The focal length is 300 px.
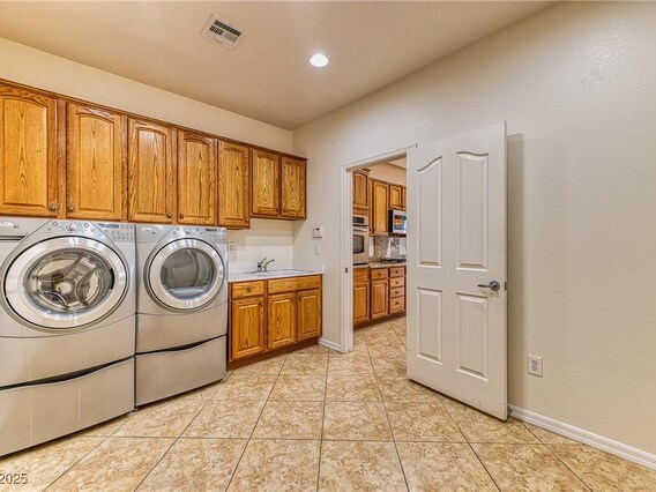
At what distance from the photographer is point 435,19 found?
75.5 inches

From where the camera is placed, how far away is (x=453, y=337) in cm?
220

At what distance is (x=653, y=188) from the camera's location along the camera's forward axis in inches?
59.4

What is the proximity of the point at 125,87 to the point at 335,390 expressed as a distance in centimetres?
320

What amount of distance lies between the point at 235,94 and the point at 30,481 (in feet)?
10.1

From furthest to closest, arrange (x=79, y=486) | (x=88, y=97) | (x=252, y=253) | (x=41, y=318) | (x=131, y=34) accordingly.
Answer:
(x=252, y=253) → (x=88, y=97) → (x=131, y=34) → (x=41, y=318) → (x=79, y=486)

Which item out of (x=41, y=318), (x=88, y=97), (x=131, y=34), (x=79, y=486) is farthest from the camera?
(x=88, y=97)

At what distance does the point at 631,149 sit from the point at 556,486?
1766mm

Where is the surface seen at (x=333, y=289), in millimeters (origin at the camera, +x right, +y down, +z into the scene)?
(62, 487, 3322)

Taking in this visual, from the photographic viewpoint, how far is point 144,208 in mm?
2402

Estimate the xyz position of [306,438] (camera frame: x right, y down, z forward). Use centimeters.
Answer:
(-13, 117, 180)

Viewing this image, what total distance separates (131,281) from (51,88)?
167cm

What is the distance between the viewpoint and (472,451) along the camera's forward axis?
1671mm

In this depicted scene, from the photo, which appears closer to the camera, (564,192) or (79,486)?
(79,486)

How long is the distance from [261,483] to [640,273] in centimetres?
223

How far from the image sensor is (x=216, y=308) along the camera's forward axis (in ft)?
8.33

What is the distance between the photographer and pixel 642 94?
1.54m

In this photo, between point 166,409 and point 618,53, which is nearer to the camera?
point 618,53

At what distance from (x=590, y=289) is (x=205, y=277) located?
2.71 metres

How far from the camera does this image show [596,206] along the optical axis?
1671 millimetres

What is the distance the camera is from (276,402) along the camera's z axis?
87.5 inches

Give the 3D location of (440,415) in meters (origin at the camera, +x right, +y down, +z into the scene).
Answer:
(0.78, 1.16, 2.03)
